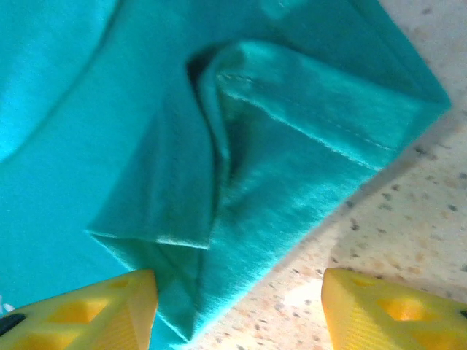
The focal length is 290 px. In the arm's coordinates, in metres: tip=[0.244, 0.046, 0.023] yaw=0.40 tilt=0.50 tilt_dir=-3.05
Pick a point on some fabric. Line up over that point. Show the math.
Fabric: pixel (182, 136)
Spot straight below the gripper: (250, 269)
Gap right in the image ≈ -0.020 m
Gap up in the image ≈ 0.047 m
Image right, in the arm's axes = (cos(yaw), sin(yaw)) = (cos(0.40), sin(0.40)) = (0.921, 0.389)
Image up, in the arm's axes = (-sin(yaw), cos(yaw)) = (-0.389, 0.921)
Move = gap right · image right + gap up · image up = -0.020 · (0.921, 0.389) + 0.047 · (-0.389, 0.921) = (-0.037, 0.036) m
Goal = tip + move = (0.244, 0.046) + (-0.037, 0.036) = (0.207, 0.082) m
Distance to move = √((-0.037)² + 0.036²) = 0.052 m
Lined up before the move (within 0.02 m)? 0.052 ≥ 0.02, so no
